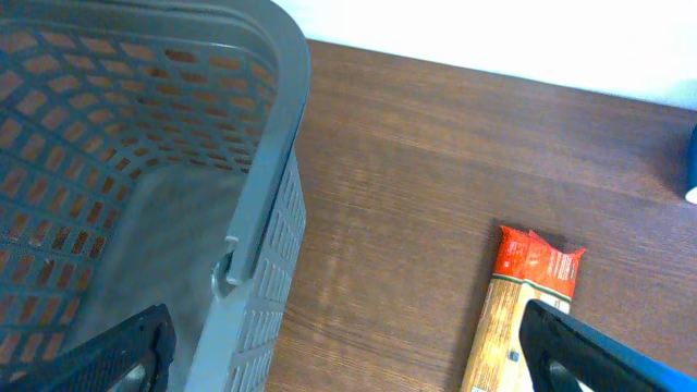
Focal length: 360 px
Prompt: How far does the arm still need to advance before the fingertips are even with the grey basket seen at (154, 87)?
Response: 25.7 centimeters

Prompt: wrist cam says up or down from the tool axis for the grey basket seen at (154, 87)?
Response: Up

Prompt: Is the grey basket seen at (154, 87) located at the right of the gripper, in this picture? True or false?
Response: False

